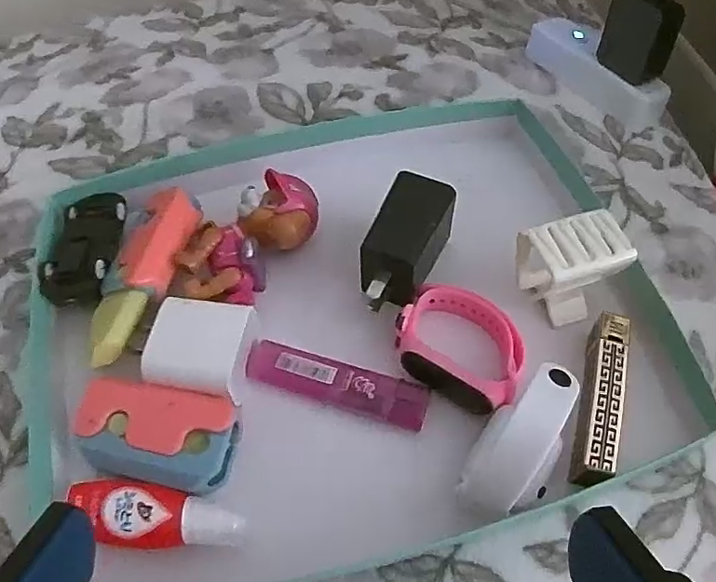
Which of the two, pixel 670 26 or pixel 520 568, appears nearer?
pixel 520 568

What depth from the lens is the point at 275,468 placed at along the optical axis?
0.759 ft

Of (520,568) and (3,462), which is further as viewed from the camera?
(3,462)

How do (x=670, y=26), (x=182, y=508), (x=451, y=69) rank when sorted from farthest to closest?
(x=451, y=69) > (x=670, y=26) > (x=182, y=508)

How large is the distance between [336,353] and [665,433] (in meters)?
0.162

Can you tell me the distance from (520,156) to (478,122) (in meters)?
0.034

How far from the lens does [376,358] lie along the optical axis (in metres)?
0.262

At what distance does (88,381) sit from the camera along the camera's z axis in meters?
0.255

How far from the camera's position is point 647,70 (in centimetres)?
34.9

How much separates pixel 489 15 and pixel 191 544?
0.477 m

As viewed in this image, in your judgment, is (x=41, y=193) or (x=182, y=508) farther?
(x=41, y=193)

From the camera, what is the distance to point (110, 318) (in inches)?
9.72

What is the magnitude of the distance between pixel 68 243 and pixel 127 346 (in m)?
0.074

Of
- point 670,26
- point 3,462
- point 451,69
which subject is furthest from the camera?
point 451,69

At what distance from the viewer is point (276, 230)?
270 millimetres

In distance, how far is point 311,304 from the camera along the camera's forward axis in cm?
28.0

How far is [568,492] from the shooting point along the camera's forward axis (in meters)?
0.223

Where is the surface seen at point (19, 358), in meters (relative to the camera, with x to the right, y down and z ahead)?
(-0.180, 0.033, 0.266)

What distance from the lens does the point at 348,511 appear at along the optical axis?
8.69 inches

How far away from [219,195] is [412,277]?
13.6 cm

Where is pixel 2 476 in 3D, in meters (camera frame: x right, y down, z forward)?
(-0.171, 0.087, 0.227)

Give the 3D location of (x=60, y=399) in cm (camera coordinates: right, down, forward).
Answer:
(-14.2, 5.0, 24.5)

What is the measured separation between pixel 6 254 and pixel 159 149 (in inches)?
4.72
